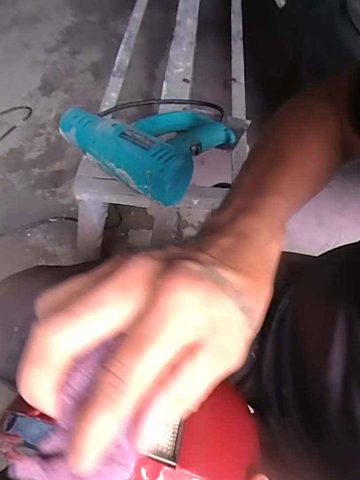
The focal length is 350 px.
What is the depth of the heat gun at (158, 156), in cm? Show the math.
Edge pixels: (65, 111), (189, 185)
True size ≈ 22.3 cm
Apparent size = √((189 - 65)² + (185 - 111)²) = 144 px
Depth = focal length · true size / apparent size = 350 · 22.3 / 144 = 54.2 cm
